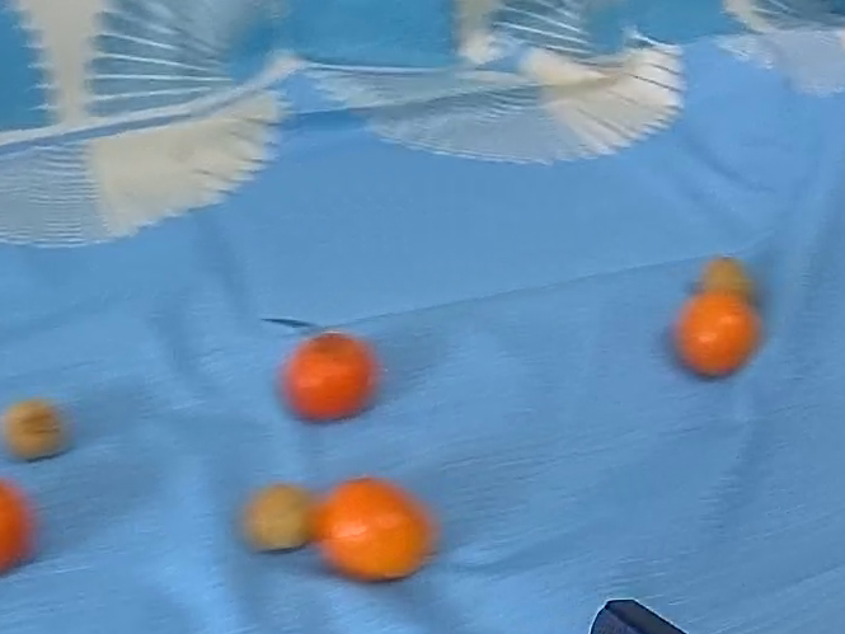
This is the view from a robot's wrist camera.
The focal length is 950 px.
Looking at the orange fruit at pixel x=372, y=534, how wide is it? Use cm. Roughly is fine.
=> Probably around 4 centimetres.
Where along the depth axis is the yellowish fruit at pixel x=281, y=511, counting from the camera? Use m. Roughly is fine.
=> That's 0.34 metres.
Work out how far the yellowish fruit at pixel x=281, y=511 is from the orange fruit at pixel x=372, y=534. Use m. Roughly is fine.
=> Approximately 0.04 metres.
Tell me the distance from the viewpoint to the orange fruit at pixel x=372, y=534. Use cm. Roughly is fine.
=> Somewhere near 32 centimetres.
